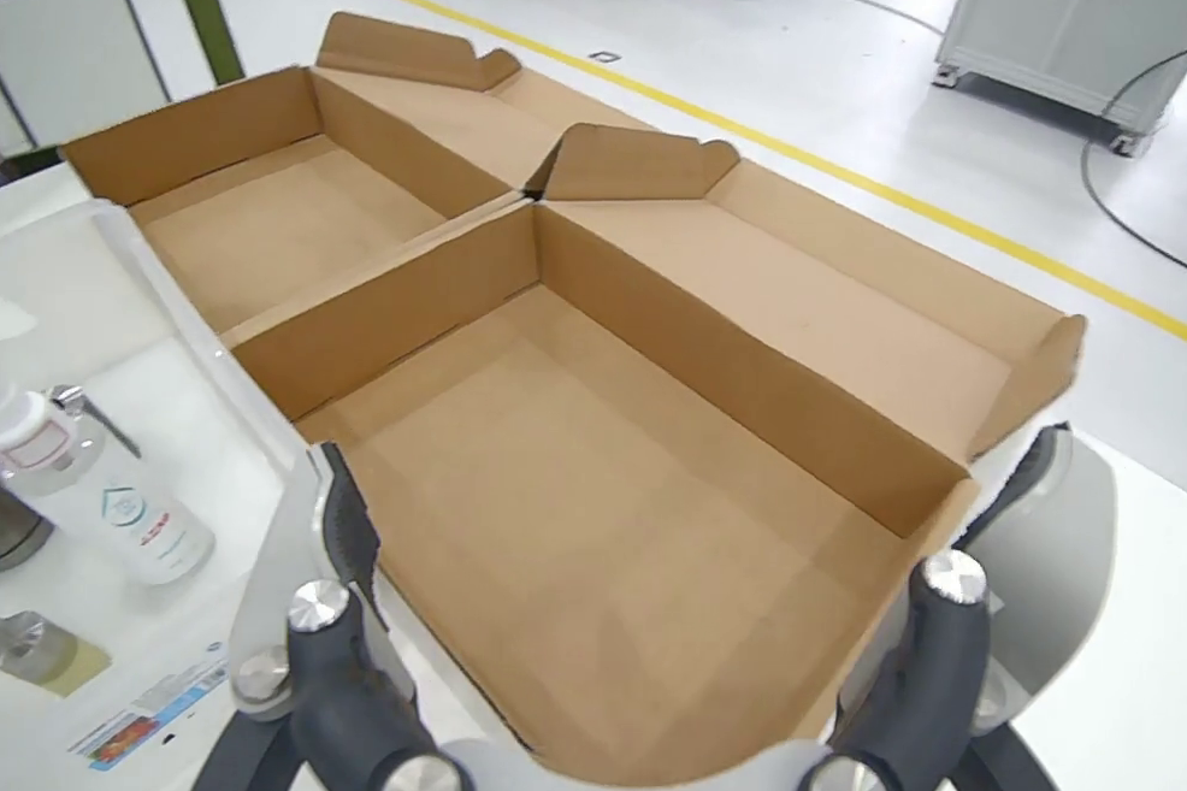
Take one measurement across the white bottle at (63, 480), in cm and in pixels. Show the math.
Physical span ≈ 4.2 cm
Edge pixels: (38, 512), (104, 429)
Apparent span = √((104 − 38)² + (512 − 429)²) = 106 px
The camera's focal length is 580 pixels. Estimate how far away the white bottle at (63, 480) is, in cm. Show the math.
Depth = focal length × physical span / apparent span = 580 × 4.2 / 106 = 23.0 cm
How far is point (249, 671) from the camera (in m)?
0.079
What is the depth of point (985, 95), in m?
2.522
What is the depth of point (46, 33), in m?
1.338
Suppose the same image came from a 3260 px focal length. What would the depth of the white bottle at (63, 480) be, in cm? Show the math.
Depth = focal length × physical span / apparent span = 3260 × 4.2 / 106 = 129.2 cm
